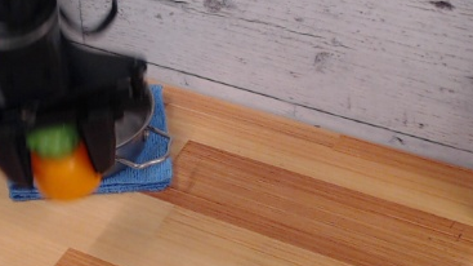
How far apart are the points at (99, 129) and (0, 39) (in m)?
0.07
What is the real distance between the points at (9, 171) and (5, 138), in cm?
2.7
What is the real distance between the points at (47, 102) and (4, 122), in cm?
3.1
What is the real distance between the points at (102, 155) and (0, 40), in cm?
9.5
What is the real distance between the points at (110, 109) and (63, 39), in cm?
4.1
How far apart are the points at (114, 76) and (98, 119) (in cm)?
2.2
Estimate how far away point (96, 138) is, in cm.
38.1
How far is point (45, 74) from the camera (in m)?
0.34
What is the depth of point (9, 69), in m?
0.34
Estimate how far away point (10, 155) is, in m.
0.38
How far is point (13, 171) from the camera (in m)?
0.39
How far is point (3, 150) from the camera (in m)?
0.38
